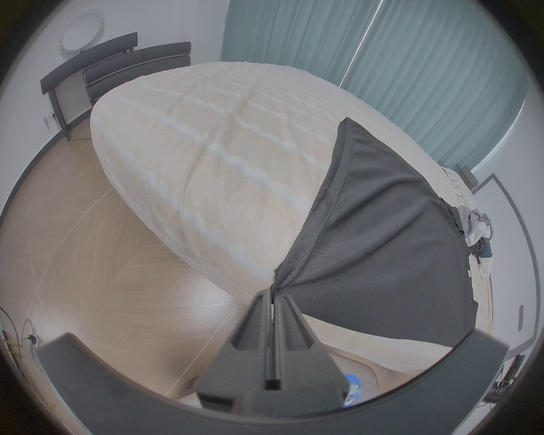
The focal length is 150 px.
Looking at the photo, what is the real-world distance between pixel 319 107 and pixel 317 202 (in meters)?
0.341

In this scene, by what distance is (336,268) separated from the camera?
123 mm

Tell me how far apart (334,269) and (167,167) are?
198mm

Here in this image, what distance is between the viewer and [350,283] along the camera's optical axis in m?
0.126

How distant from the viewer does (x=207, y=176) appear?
0.135 meters

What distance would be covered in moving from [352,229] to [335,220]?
25 millimetres

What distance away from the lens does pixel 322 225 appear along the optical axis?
5.20 inches

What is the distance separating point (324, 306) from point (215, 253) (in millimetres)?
112

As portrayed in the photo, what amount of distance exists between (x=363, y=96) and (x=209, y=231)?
5.865 feet

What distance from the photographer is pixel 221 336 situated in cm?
37.2

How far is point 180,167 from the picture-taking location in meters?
0.134

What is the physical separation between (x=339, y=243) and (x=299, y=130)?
0.644 ft

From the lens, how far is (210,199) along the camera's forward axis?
129 mm

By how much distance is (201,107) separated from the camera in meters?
0.192

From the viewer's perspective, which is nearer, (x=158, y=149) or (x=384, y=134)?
(x=158, y=149)

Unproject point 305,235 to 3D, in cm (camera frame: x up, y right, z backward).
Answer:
(-1.5, 2.9, -12.5)

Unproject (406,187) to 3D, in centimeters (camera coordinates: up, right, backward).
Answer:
(6.1, 26.7, -22.4)

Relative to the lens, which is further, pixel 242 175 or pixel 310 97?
pixel 310 97

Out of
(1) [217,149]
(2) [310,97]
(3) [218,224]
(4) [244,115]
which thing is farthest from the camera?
(2) [310,97]

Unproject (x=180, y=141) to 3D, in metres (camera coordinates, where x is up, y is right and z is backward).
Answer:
(0.092, -0.110, -0.148)

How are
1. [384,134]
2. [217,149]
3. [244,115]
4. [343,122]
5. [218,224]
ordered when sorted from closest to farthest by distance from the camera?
1. [218,224]
2. [217,149]
3. [244,115]
4. [343,122]
5. [384,134]

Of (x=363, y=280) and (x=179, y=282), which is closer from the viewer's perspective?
(x=363, y=280)

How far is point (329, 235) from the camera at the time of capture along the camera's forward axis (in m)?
0.136
